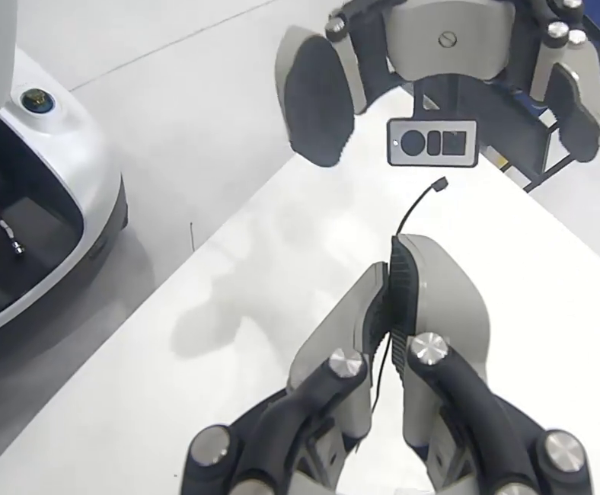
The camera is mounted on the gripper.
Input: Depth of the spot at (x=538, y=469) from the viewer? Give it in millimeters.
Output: 56 mm
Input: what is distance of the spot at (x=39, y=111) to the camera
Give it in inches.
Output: 27.9 in
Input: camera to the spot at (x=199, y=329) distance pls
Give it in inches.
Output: 12.2 in
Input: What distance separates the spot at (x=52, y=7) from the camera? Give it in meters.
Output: 1.310 m
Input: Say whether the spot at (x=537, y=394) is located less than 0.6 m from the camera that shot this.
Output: yes
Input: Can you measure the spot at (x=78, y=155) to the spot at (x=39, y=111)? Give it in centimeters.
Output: 9.9 cm
